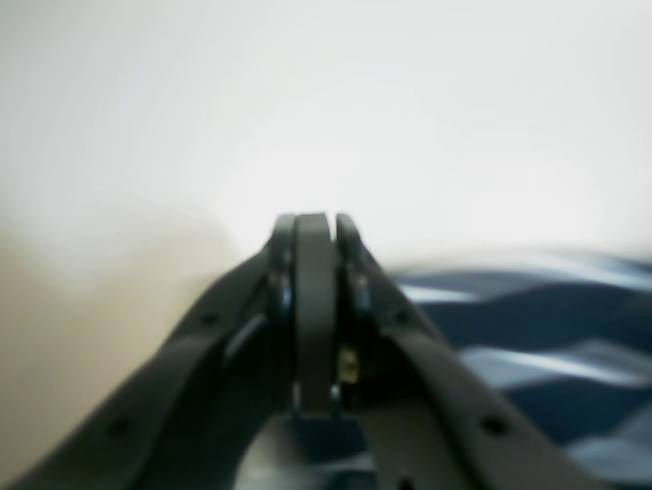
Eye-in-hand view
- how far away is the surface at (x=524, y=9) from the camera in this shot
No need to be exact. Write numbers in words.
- seventeen centimetres
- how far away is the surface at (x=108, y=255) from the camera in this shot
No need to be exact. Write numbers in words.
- seventeen centimetres
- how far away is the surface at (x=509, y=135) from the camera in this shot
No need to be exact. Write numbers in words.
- sixteen centimetres
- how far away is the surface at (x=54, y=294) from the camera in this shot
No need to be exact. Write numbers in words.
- seventeen centimetres
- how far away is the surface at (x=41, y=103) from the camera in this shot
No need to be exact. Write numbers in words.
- nineteen centimetres
